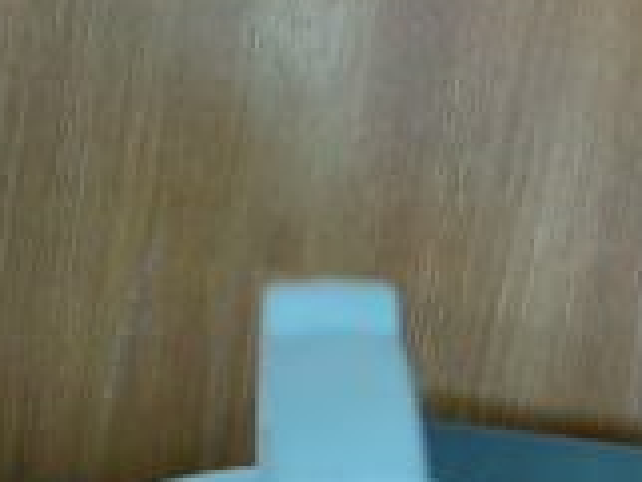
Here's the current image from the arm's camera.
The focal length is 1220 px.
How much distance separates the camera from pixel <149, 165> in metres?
approx. 0.252 metres
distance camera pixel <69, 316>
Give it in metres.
approx. 0.252 metres
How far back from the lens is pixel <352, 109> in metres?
approx. 0.257 metres
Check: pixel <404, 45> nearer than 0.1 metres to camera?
no
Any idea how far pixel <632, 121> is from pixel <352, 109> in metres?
approx. 0.060 metres
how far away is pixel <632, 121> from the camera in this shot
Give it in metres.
approx. 0.266 metres
